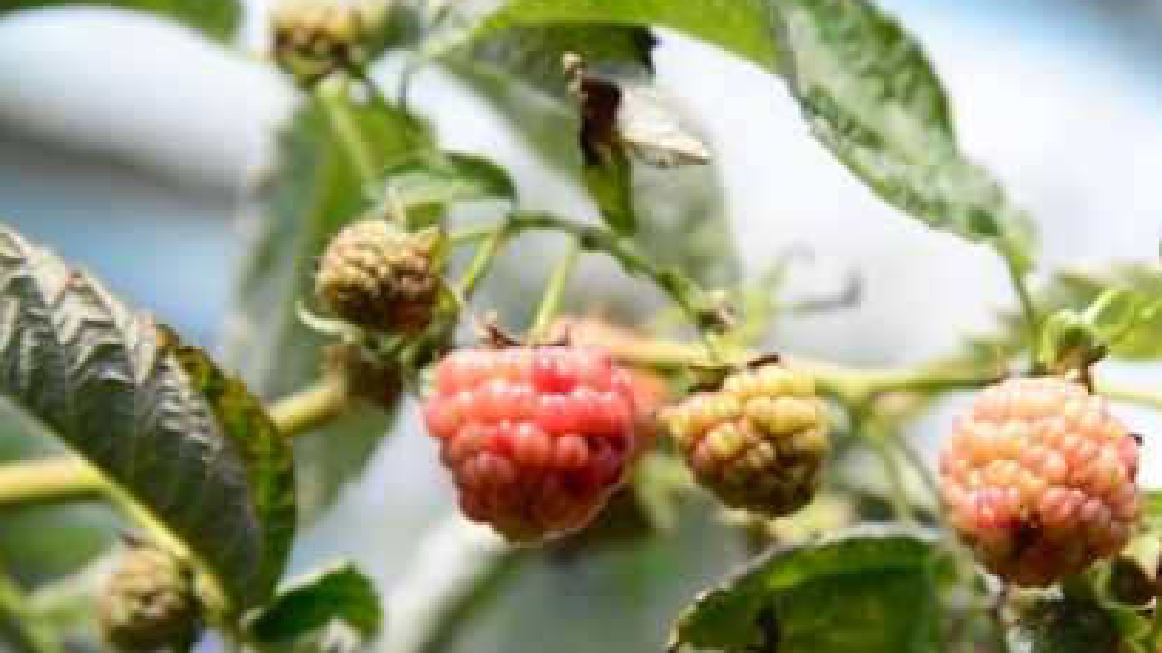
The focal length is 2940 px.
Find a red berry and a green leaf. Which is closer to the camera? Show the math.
Red berry: pixel (532, 435), depth ≈ 25.1 cm
Green leaf: pixel (288, 265), depth ≈ 33.7 cm
Compare the depths: 25.1 < 33.7
Closer to the camera: red berry
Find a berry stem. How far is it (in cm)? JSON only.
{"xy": [632, 265], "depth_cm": 27.0}
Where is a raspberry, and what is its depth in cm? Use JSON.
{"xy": [1041, 481], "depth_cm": 24.2}
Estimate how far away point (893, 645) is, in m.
0.279
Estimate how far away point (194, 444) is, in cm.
26.4
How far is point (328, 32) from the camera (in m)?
0.301
